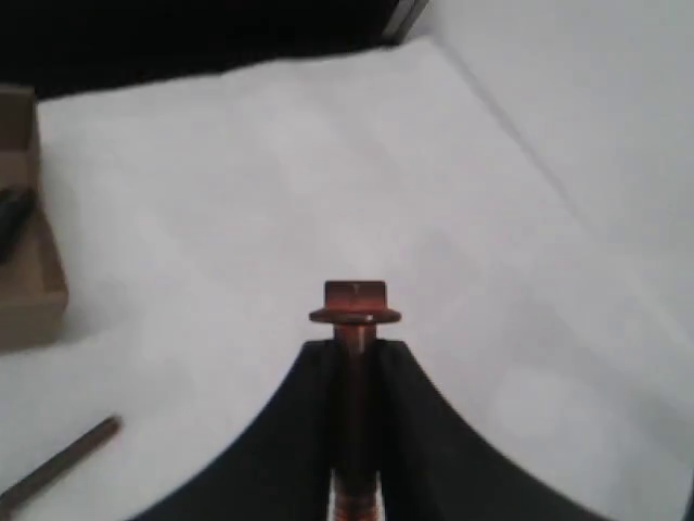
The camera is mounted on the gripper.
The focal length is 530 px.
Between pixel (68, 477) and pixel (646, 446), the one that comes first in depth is pixel (68, 477).
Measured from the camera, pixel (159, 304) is 33.4 centimetres away.
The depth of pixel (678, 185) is 59.8 centimetres.
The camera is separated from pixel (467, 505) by 6.1 centimetres.
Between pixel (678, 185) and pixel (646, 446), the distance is 29.2 centimetres.
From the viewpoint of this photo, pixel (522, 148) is 62.8 centimetres away.
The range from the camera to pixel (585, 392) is 46.9 centimetres.
